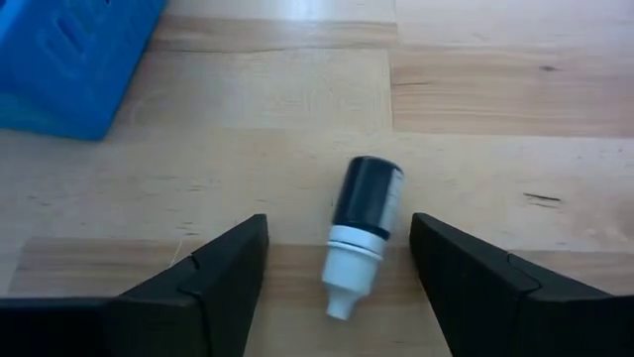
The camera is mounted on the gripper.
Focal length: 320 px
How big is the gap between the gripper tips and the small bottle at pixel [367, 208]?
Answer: About 2 centimeters.
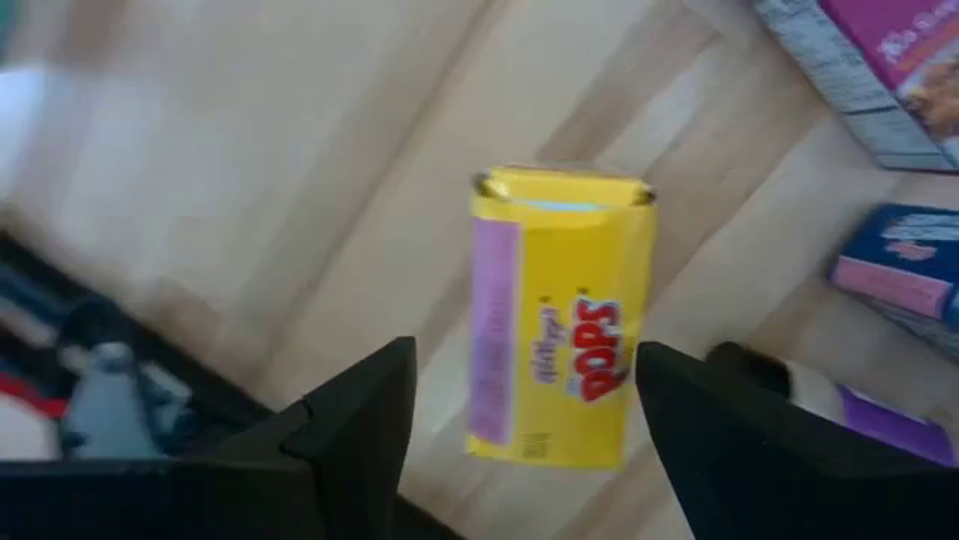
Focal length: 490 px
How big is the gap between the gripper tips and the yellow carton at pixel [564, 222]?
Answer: About 3 centimeters.
